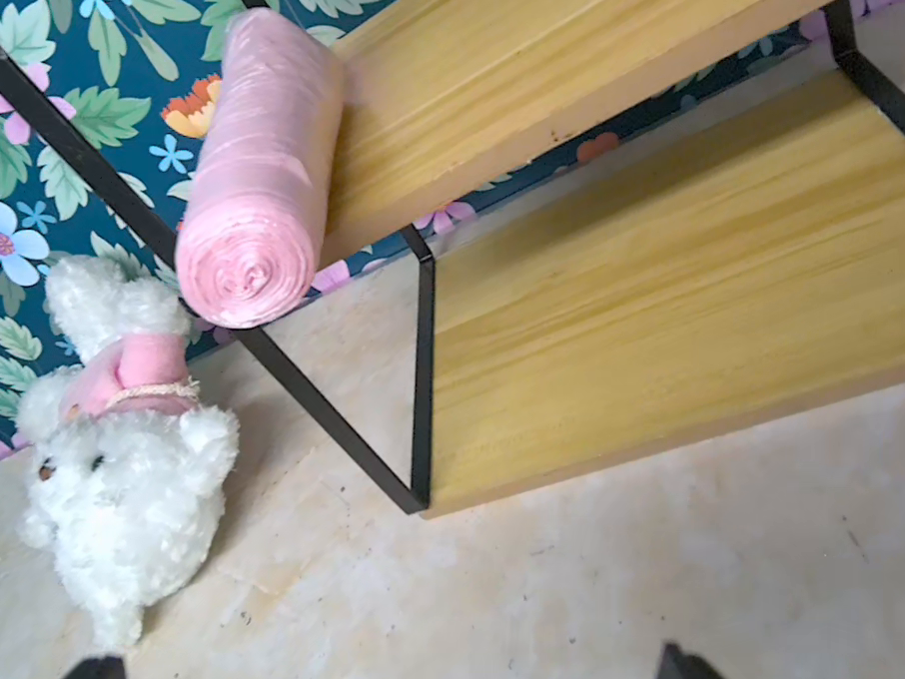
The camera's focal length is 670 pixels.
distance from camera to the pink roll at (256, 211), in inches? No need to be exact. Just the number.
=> 8
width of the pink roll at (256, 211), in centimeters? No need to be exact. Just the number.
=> 4
